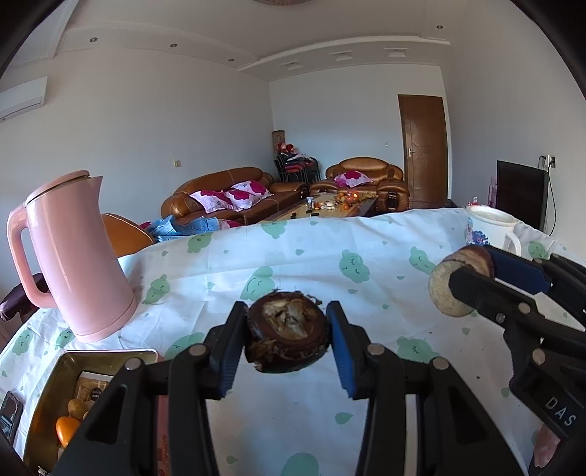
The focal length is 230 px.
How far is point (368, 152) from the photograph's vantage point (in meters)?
3.68

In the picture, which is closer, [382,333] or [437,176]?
[382,333]

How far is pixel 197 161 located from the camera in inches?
108.16

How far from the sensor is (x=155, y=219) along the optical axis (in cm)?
230.3

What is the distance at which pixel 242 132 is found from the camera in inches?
135.44

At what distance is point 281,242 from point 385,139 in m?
4.11

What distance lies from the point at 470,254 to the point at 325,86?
4.66m

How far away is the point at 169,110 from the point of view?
2170 mm

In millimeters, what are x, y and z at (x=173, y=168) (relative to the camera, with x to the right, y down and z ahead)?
(-1430, -1030, 2438)

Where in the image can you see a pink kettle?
(79, 256)

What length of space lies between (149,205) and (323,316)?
8.896 ft

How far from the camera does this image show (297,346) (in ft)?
0.30

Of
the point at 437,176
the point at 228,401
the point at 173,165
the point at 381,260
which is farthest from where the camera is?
the point at 437,176

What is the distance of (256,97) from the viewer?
360.2 cm

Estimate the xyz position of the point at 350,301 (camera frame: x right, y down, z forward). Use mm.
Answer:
(78, 62, 262)

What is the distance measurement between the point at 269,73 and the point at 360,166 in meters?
2.60

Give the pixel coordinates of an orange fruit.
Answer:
[66, 430]

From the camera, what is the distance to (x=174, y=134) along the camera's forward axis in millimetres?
2343

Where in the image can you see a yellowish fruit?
(78,408)

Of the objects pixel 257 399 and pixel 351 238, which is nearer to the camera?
pixel 257 399

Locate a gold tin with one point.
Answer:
(48, 395)
